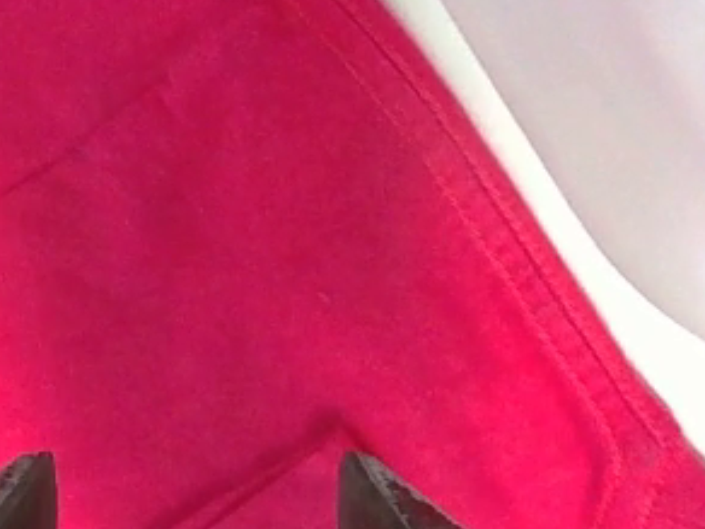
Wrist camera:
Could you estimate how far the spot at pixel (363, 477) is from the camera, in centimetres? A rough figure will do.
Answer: Around 13 cm.
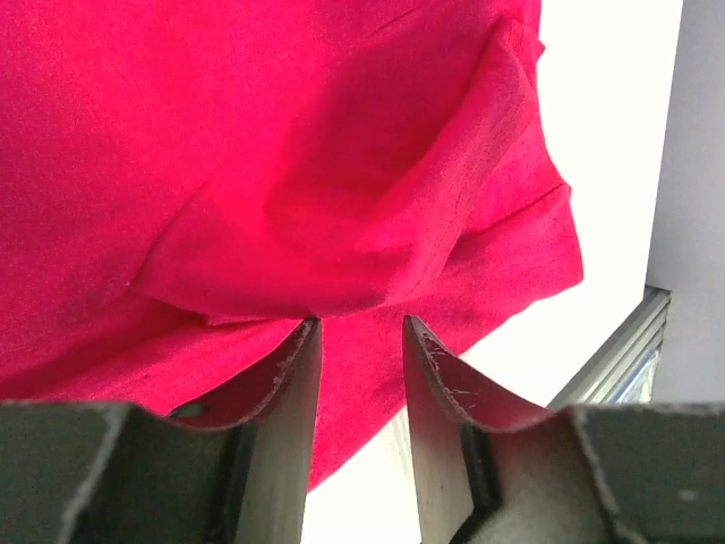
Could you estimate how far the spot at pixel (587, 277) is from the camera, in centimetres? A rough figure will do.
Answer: Around 35 cm.
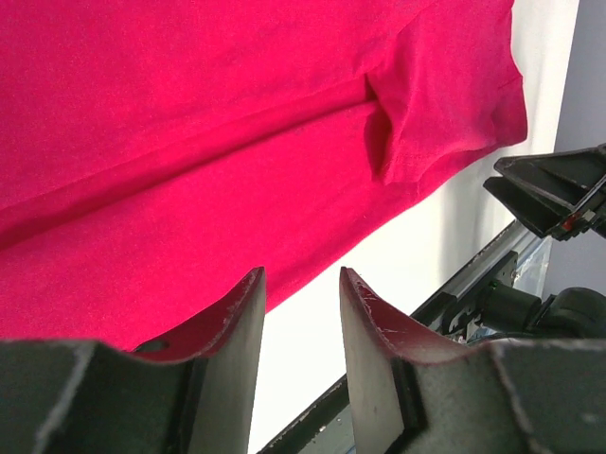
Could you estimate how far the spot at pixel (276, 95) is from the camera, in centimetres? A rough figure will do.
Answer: Around 20 cm.
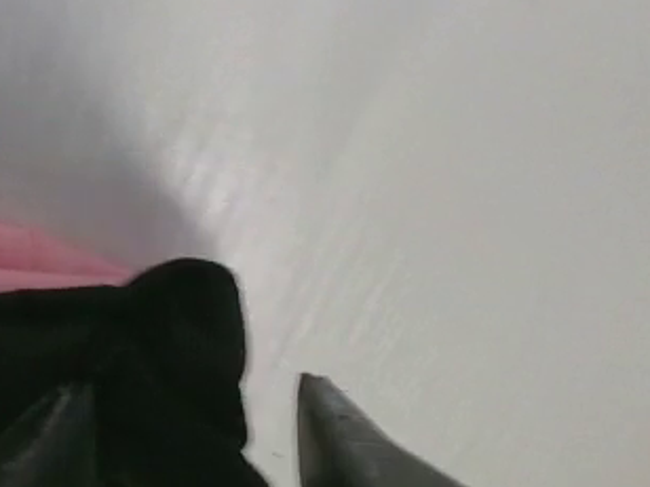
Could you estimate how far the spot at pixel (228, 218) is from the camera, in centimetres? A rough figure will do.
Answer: Around 16 cm.
